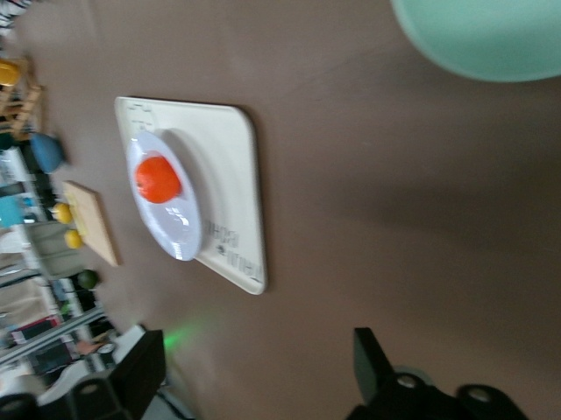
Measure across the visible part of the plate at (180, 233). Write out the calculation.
Real size ~ 23.3 cm
Opposite edges: (141, 131), (188, 260)
Size in the image = sqrt((188 - 141)**2 + (260 - 131)**2) = 137 px
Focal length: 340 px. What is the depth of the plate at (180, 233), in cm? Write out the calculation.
Depth = focal length * real size / size in the image = 340 * 23.3 / 137 = 57.8 cm
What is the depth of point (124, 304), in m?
1.189
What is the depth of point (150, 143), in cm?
54.9
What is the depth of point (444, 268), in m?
0.279
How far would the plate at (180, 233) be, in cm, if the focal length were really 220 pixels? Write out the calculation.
Depth = focal length * real size / size in the image = 220 * 23.3 / 137 = 37.4 cm
